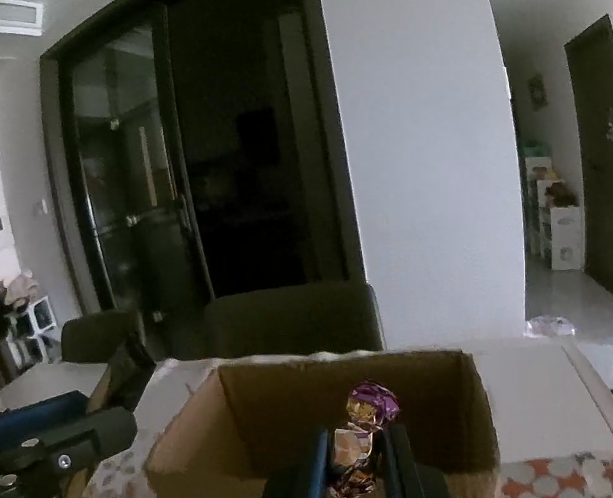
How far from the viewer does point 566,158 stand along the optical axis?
118.03 inches

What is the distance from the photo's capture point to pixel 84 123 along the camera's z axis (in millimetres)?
1764

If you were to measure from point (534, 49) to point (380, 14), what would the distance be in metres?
2.965

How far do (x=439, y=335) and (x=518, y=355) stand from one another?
0.911 metres

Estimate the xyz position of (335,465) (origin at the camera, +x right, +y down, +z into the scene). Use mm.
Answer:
(7, 58, 93)

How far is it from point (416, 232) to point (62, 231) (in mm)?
1777

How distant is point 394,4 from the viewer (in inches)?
46.39

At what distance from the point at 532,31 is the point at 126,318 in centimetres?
381.9

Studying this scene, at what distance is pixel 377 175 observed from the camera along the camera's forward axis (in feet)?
4.376

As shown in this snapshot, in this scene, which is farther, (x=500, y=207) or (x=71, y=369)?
(x=500, y=207)

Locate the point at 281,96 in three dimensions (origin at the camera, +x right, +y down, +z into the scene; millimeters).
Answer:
(-118, -655, 1560)

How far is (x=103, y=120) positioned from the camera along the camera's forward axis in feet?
5.695

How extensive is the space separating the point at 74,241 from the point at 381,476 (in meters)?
2.185

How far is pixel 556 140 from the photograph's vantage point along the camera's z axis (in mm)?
3174

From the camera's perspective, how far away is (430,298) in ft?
4.516

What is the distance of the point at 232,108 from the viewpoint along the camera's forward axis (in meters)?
1.611

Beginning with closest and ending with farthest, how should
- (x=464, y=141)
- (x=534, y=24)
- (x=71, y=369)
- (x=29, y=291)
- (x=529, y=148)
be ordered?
(x=71, y=369) → (x=464, y=141) → (x=29, y=291) → (x=534, y=24) → (x=529, y=148)

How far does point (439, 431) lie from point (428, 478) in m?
0.270

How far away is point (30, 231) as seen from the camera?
73.99 inches

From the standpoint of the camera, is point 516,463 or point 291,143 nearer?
point 516,463

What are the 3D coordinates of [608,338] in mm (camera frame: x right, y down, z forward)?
(1759, 436, 1716)

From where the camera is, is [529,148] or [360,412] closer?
[360,412]

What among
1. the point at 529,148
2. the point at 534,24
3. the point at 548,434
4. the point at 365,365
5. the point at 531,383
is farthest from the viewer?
the point at 529,148
